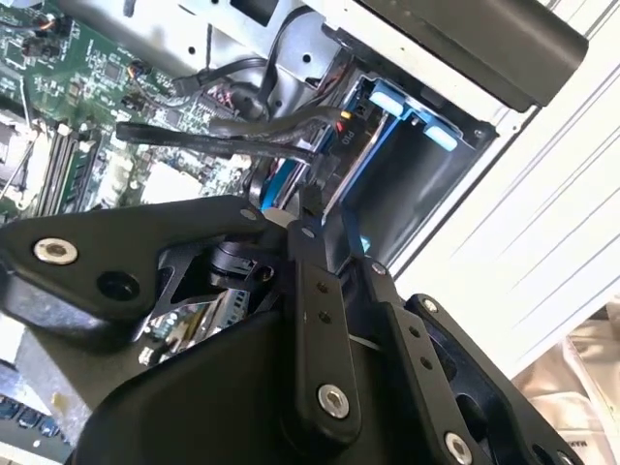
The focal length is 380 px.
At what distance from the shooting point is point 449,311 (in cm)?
42.4

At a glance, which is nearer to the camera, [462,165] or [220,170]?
[462,165]

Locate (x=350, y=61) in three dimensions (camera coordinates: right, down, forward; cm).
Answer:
(2.5, -10.1, 22.6)

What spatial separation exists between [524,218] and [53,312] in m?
0.397

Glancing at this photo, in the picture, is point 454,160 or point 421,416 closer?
point 421,416

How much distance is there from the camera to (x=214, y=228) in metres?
0.096

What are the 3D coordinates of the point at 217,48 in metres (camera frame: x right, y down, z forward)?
(-0.074, -0.148, 0.309)

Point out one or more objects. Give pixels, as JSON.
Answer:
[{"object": "black wire connector", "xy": [325, 165]}]

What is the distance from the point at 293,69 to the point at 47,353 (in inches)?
8.18

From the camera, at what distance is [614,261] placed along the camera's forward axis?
38.3 cm

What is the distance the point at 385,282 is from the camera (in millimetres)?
117

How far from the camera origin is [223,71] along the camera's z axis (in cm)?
29.4

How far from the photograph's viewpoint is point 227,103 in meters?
0.314

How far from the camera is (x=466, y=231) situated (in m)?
0.380

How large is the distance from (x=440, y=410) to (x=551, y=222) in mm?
367

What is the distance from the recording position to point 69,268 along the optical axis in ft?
0.214

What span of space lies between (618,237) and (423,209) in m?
0.282

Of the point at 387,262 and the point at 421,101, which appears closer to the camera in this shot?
the point at 421,101
